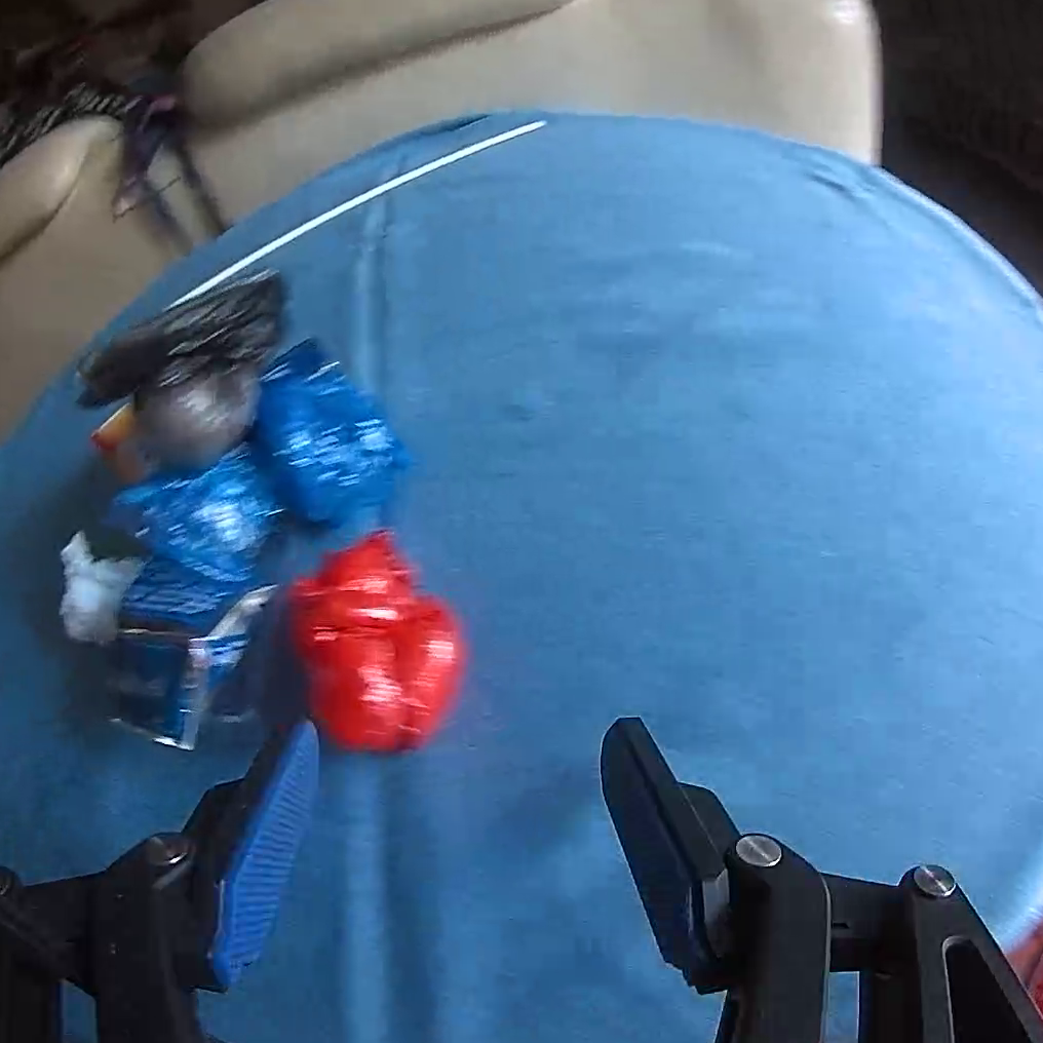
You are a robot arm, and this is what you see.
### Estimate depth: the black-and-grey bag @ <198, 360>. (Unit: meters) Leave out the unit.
0.219

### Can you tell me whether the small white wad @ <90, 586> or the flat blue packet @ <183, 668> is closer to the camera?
flat blue packet

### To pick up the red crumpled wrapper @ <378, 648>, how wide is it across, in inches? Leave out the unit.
2.2

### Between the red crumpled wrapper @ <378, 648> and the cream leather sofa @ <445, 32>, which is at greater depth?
cream leather sofa

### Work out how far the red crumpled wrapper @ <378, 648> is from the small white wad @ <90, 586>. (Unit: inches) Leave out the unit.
6.5

